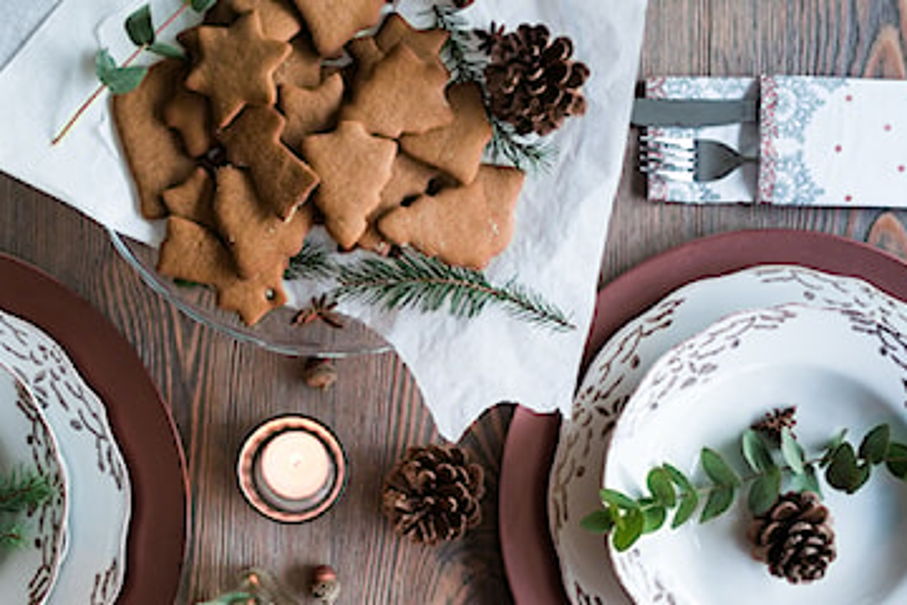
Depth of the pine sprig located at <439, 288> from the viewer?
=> 1000 mm.
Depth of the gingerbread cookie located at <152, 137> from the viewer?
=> 974 mm.
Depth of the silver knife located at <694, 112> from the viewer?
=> 1150 mm.
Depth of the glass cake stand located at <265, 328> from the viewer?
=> 1062 mm.
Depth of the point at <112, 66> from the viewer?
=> 960 mm.
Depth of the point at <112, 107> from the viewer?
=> 976 mm.
